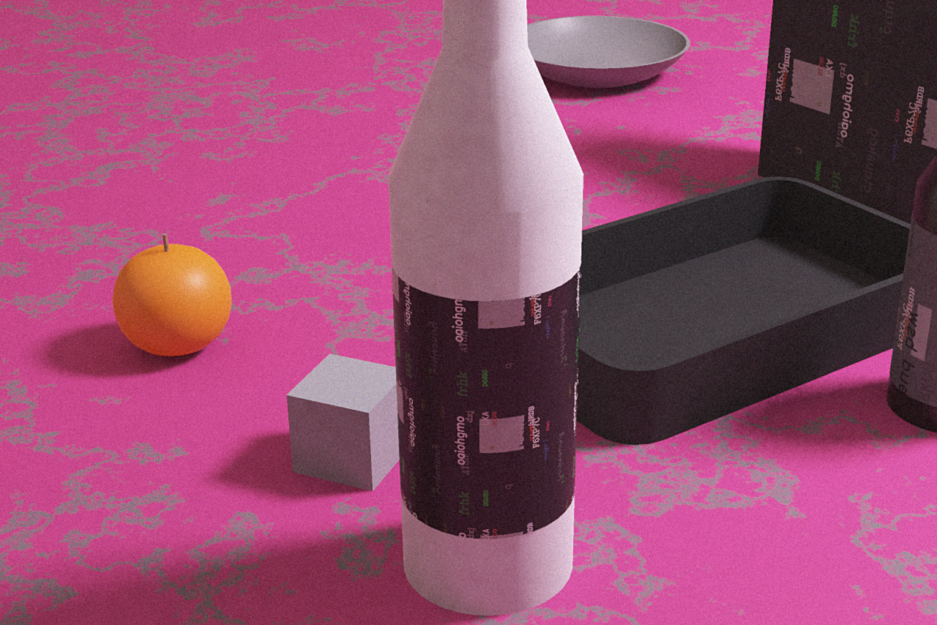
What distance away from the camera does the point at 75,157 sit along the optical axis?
3.593ft

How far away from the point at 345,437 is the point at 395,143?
1.562 feet

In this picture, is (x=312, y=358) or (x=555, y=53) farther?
(x=555, y=53)

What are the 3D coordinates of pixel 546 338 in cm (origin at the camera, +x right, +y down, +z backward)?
(3.0, 1.0, -55.2)

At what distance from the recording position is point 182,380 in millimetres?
787

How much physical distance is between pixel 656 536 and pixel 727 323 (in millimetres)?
214

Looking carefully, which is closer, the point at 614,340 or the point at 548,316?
the point at 548,316

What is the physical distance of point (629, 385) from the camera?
70.7cm

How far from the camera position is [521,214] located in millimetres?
522

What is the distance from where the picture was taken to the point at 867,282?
87.9cm

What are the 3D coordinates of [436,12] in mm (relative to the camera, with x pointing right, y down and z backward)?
(-33, -308, -1454)

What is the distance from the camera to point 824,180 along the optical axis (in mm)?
997

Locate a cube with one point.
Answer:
(345,422)

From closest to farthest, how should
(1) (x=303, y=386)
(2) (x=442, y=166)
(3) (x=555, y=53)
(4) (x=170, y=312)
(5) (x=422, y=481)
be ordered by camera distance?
(2) (x=442, y=166) → (5) (x=422, y=481) → (1) (x=303, y=386) → (4) (x=170, y=312) → (3) (x=555, y=53)

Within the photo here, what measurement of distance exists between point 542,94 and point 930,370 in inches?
11.82

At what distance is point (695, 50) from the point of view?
1327 millimetres

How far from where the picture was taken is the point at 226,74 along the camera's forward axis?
1.28 metres

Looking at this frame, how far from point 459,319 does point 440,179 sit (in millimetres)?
55
